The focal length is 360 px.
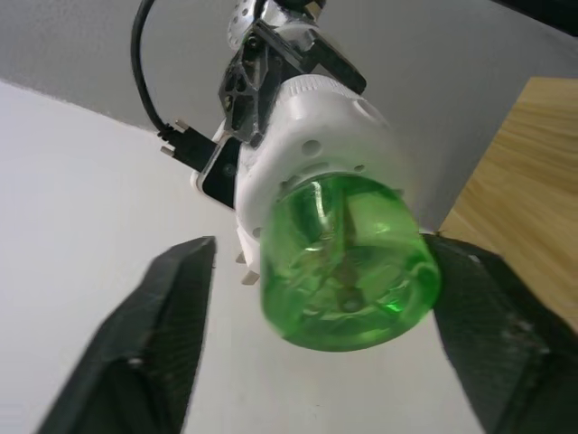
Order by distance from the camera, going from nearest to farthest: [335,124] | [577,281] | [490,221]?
[335,124] → [577,281] → [490,221]

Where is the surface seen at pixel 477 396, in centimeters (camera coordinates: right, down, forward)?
(4.0, 3.8, 7.5)

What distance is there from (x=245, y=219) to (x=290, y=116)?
37 millimetres

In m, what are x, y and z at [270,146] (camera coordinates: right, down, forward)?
(-0.005, -0.020, 0.108)

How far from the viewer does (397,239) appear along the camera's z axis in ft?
0.28

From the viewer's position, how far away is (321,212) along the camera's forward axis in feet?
0.32

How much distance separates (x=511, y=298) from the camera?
6.6 centimetres

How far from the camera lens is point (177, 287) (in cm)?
7.2

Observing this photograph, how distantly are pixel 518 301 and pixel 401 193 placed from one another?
0.06m

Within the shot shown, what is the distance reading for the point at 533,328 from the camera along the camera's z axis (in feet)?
0.20

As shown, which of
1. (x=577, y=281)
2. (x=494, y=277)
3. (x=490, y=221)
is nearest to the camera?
(x=494, y=277)

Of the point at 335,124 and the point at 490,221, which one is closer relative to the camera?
the point at 335,124

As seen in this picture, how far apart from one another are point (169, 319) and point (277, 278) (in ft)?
0.10

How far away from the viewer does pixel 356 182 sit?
10.4cm

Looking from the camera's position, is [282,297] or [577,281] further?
[577,281]

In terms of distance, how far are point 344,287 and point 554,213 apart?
393 mm

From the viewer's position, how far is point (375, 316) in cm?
9.4

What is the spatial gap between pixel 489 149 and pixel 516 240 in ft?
0.55

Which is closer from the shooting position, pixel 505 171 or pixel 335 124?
pixel 335 124

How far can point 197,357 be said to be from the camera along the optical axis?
80 millimetres

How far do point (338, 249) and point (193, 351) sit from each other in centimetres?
4.0

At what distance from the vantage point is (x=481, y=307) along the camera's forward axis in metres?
0.07

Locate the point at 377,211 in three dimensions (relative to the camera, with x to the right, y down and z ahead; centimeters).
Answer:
(2.4, -0.1, 9.4)
